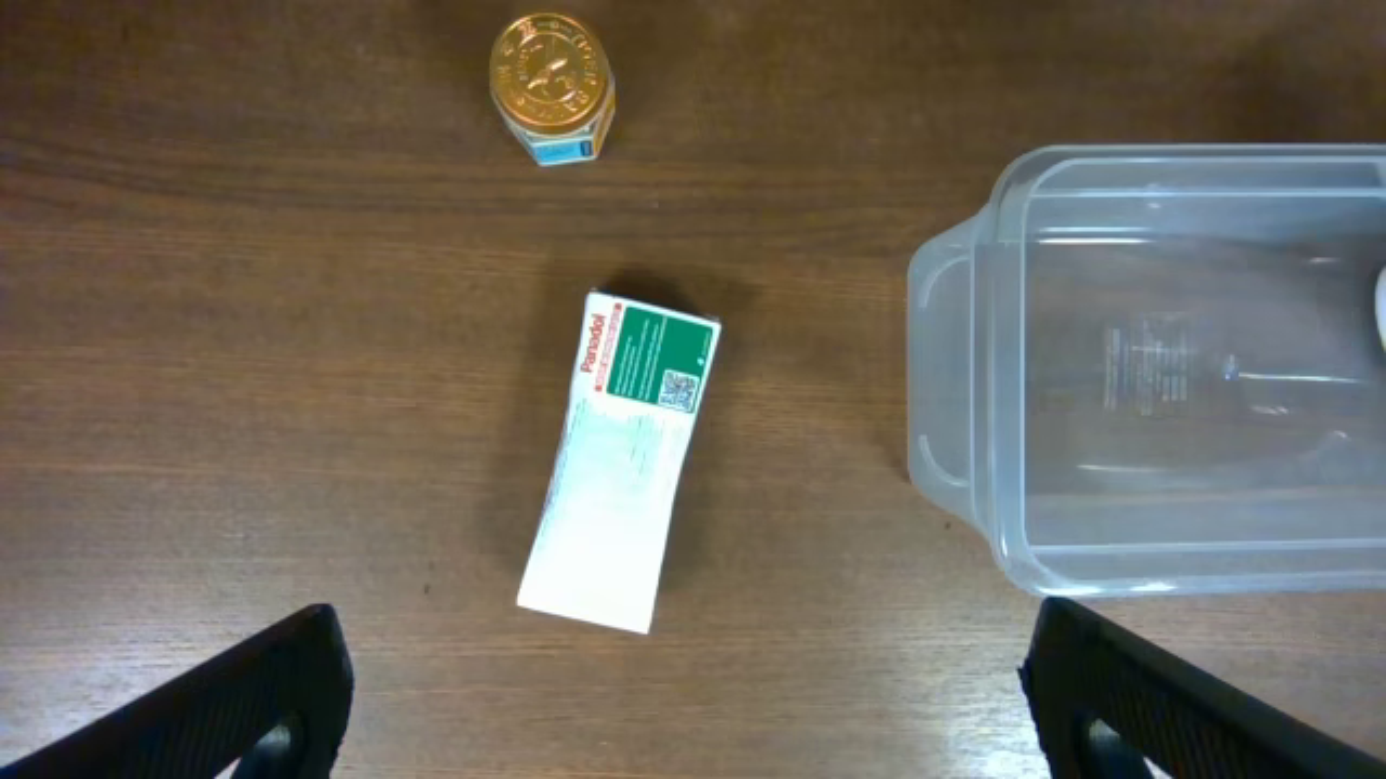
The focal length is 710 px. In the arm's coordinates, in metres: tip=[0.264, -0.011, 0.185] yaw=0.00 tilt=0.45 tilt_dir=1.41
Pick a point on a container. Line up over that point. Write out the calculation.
Container: at (1148, 358)
Going straight down, the gripper lands at: (658, 475)
Offset right in the picture ≈ 0.216 m
Offset up in the picture ≈ 0.048 m
Picture right, in the arm's axes = (cos(yaw), sin(yaw)) = (cos(0.00), sin(0.00)) = (1.000, 0.000)
Picture up, in the arm's axes = (-sin(yaw), cos(yaw)) = (0.000, 1.000)
Move = offset right · picture right + offset up · picture up = 0.216 · (1.000, 0.000) + 0.048 · (0.000, 1.000) = (0.216, 0.048) m
Target = tip + move = (0.264, -0.011) + (0.216, 0.048) = (0.480, 0.037) m
Distance to move = √(0.216² + 0.048²) = 0.221 m
Lined up before the move (within 0.02 m)? 0.221 ≥ 0.02, so no
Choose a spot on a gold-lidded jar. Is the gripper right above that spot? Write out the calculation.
Gold-lidded jar: at (551, 68)
Going straight down, the gripper lands at: (658, 475)
Offset right in the picture ≈ -0.038 m
Offset up in the picture ≈ 0.140 m
Picture right, in the arm's axes = (cos(yaw), sin(yaw)) = (cos(0.00), sin(0.00)) = (1.000, 0.000)
Picture up, in the arm's axes = (-sin(yaw), cos(yaw)) = (0.000, 1.000)
Move = offset right · picture right + offset up · picture up = -0.038 · (1.000, 0.000) + 0.140 · (0.000, 1.000) = (-0.038, 0.140) m
Target = tip + move = (0.264, -0.011) + (-0.038, 0.140) = (0.226, 0.129) m
Distance to move = √((-0.038)² + 0.140²) = 0.145 m
Lined up (within 0.02 m)? 0.145 ≥ 0.02, so no
